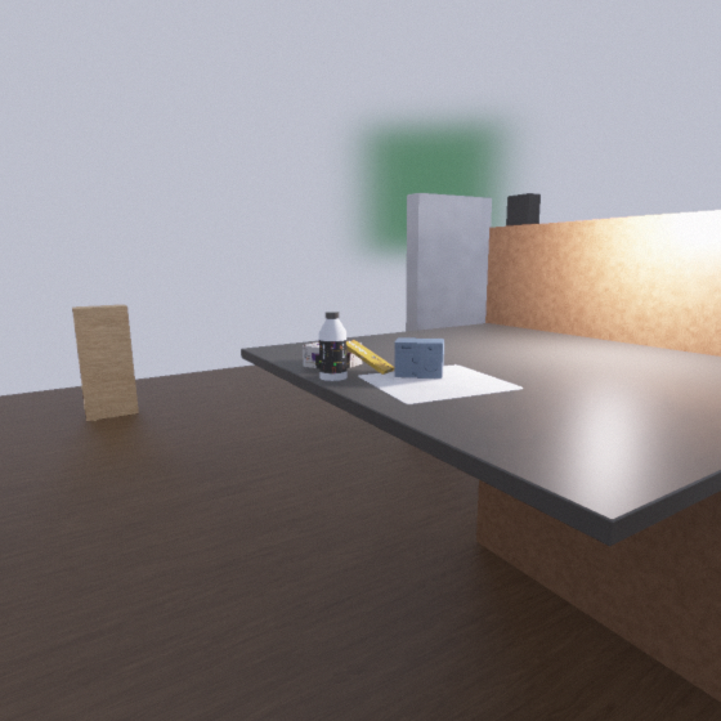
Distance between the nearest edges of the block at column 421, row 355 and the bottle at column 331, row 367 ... 10 cm
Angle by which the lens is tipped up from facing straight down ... 78°
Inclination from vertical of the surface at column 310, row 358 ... 0°
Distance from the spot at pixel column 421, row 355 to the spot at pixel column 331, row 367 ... 19 cm
